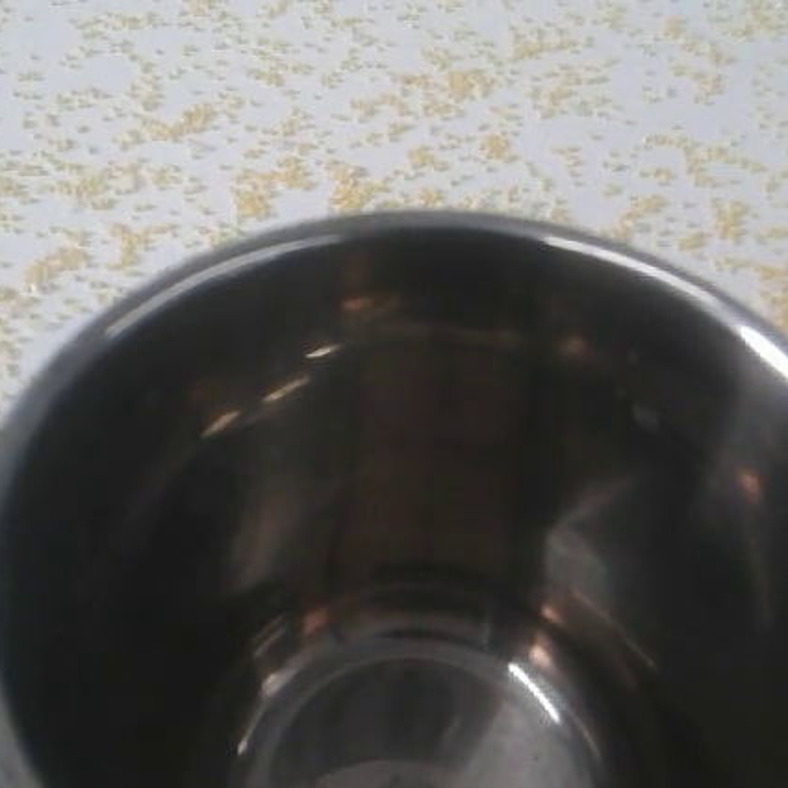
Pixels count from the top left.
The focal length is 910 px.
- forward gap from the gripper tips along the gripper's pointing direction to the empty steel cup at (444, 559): 16mm
